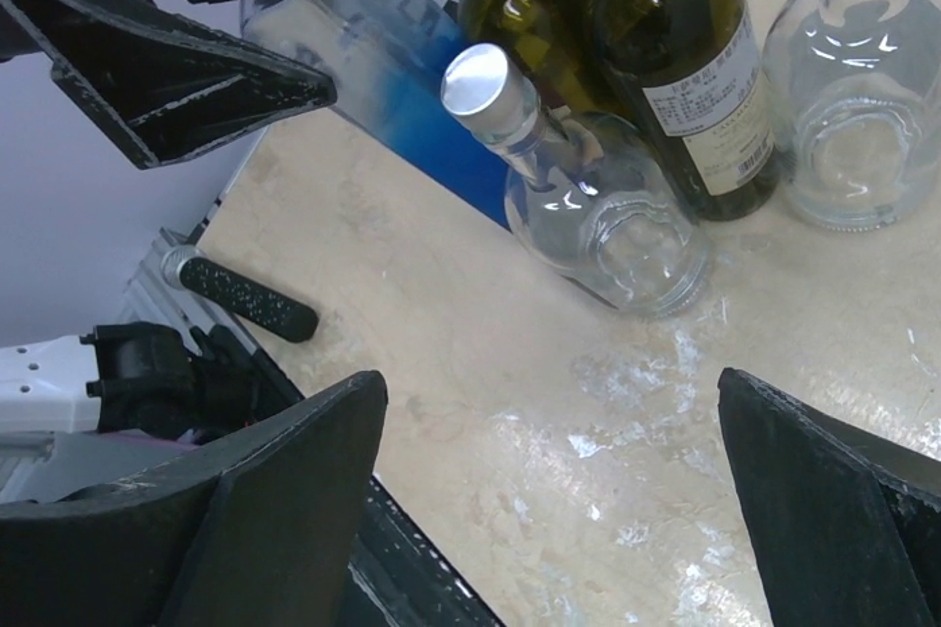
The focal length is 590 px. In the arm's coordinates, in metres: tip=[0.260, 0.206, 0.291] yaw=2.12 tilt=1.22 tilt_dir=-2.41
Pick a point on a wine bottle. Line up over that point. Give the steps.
Wine bottle: pixel (670, 27)
Going straight down, the gripper lands at: (735, 487)
Error right in the picture ≈ 0.029 m (measured in the arm's xy plane; from this camera angle, the point appears left of the landing spot)
Error up in the picture ≈ 0.172 m
Picture right, in the arm's axes = (cos(yaw), sin(yaw)) = (cos(2.12), sin(2.12)) = (-0.522, 0.853)
Picture up, in the arm's axes = (-sin(yaw), cos(yaw)) = (-0.853, -0.522)
Move = error right × picture right + error up × picture up = 0.029 × (-0.522, 0.853) + 0.172 × (-0.853, -0.522) = (-0.162, -0.065) m
Target = tip + move = (0.260, 0.206) + (-0.162, -0.065) = (0.098, 0.141) m
Length of the move = √((-0.162)² + (-0.065)²) = 0.175 m
Already lined up (within 0.02 m)? 0.175 ≥ 0.02, so no
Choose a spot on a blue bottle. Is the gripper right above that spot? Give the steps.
Blue bottle: pixel (364, 30)
Going straight down, the gripper lands at: (735, 487)
Error right in the picture ≈ -0.099 m
Error up in the picture ≈ 0.186 m
Picture right, in the arm's axes = (cos(yaw), sin(yaw)) = (cos(2.12), sin(2.12)) = (-0.522, 0.853)
Picture up, in the arm's axes = (-sin(yaw), cos(yaw)) = (-0.853, -0.522)
Move = error right × picture right + error up × picture up = -0.099 × (-0.522, 0.853) + 0.186 × (-0.853, -0.522) = (-0.107, -0.182) m
Target = tip + move = (0.260, 0.206) + (-0.107, -0.182) = (0.153, 0.024) m
Length of the move = √((-0.107)² + (-0.182)²) = 0.211 m
Lined up (within 0.02 m)? 0.211 ≥ 0.02, so no
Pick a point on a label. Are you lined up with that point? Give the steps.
Label: pixel (711, 108)
Going straight down, the gripper lands at: (735, 487)
Error right in the picture ≈ 0.035 m (measured in the arm's xy plane; from this camera angle, the point appears left of the landing spot)
Error up in the picture ≈ 0.170 m
Picture right, in the arm's axes = (cos(yaw), sin(yaw)) = (cos(2.12), sin(2.12)) = (-0.522, 0.853)
Picture up, in the arm's axes = (-sin(yaw), cos(yaw)) = (-0.853, -0.522)
Move = error right × picture right + error up × picture up = 0.035 × (-0.522, 0.853) + 0.170 × (-0.853, -0.522) = (-0.163, -0.059) m
Target = tip + move = (0.260, 0.206) + (-0.163, -0.059) = (0.097, 0.147) m
Length of the move = √((-0.163)² + (-0.059)²) = 0.173 m
Lined up (within 0.02 m)? 0.173 ≥ 0.02, so no
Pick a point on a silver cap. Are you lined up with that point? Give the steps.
Silver cap: pixel (488, 91)
Going straight down, the gripper lands at: (735, 487)
Error right in the picture ≈ -0.036 m
Error up in the picture ≈ 0.133 m
Picture right, in the arm's axes = (cos(yaw), sin(yaw)) = (cos(2.12), sin(2.12)) = (-0.522, 0.853)
Picture up, in the arm's axes = (-sin(yaw), cos(yaw)) = (-0.853, -0.522)
Move = error right × picture right + error up × picture up = -0.036 × (-0.522, 0.853) + 0.133 × (-0.853, -0.522) = (-0.095, -0.100) m
Target = tip + move = (0.260, 0.206) + (-0.095, -0.100) = (0.165, 0.106) m
Length of the move = √((-0.095)² + (-0.100)²) = 0.138 m
Lined up (within 0.02 m)? 0.138 ≥ 0.02, so no
